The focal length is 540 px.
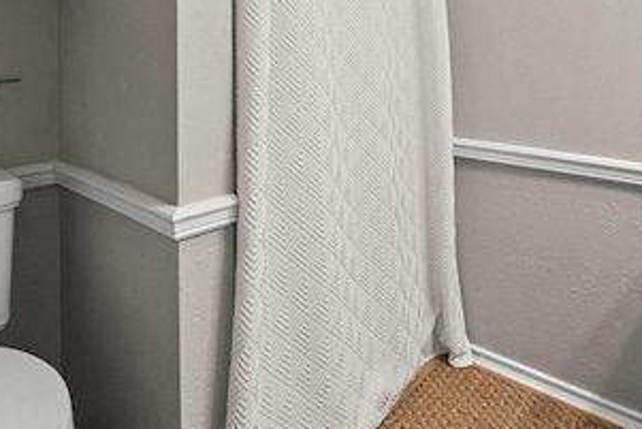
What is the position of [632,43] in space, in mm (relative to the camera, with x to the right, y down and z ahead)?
(901, -490, 1382)

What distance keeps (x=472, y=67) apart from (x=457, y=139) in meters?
0.26

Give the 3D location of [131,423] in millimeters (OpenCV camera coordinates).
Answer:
(-443, 489, 1494)

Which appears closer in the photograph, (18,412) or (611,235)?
(18,412)

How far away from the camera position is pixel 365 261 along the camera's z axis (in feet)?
5.22

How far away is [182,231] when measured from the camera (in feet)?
3.87

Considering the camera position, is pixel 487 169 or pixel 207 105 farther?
pixel 487 169

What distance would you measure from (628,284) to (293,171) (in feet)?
3.46

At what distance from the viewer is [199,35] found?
114 cm

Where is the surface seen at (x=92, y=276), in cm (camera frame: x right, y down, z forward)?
(-59, 15, 159)

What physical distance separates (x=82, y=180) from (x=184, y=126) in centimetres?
50

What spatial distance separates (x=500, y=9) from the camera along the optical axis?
1.65 meters

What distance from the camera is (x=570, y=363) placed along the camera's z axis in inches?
68.4

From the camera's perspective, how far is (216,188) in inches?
49.2

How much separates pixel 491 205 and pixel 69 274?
1.33 metres

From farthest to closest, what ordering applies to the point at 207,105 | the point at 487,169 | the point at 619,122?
the point at 487,169 > the point at 619,122 > the point at 207,105

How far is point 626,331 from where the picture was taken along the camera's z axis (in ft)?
5.18

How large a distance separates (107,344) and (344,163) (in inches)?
30.1

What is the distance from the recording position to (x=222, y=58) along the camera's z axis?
1194 mm

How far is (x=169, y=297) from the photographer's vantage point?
126cm

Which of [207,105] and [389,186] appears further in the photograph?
[389,186]

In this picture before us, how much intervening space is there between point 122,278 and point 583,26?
4.77 feet

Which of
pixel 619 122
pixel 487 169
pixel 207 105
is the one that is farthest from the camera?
pixel 487 169
